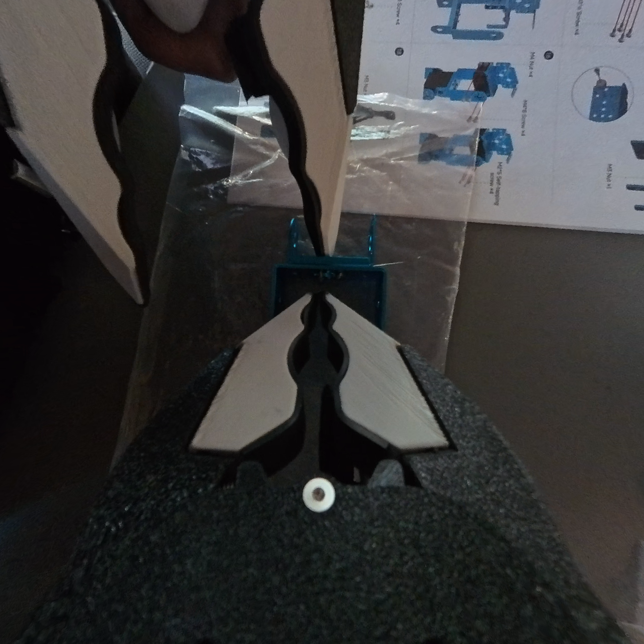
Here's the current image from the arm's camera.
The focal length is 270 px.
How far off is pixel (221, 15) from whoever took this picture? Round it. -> ~10 centimetres
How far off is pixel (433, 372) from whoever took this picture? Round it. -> ~8 centimetres
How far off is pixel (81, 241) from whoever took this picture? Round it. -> ~17 centimetres
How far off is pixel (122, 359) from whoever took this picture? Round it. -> ~16 centimetres
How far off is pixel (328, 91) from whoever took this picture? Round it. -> ~9 centimetres
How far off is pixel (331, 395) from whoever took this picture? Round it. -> ~15 centimetres
